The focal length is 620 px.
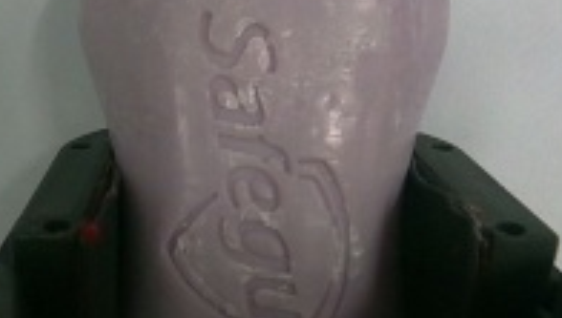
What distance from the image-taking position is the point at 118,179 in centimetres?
7.8

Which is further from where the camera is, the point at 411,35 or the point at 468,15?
the point at 468,15

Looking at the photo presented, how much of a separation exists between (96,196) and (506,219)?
0.154 feet

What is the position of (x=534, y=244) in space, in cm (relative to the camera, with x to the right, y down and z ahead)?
(2.7, 0.9, 7.0)

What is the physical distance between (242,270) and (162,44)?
2.6 centimetres

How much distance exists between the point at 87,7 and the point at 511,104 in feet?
0.24

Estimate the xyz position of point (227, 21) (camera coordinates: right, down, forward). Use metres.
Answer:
(-0.006, -0.015, 0.066)

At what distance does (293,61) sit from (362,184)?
0.052 feet

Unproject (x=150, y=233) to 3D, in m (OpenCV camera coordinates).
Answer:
(-0.015, 0.009, 0.071)

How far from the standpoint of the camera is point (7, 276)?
66 millimetres

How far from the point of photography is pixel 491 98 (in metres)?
0.11

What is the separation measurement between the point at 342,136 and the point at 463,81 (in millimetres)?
48

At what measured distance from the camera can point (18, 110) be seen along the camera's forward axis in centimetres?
10.1

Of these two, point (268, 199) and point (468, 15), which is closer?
point (268, 199)

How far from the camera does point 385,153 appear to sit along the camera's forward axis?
0.241ft

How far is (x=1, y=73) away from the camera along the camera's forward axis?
10.0cm

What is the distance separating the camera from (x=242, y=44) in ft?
0.22

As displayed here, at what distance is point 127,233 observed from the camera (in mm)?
76

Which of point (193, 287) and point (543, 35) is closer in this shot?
point (193, 287)

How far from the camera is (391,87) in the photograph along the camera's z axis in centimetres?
7.2
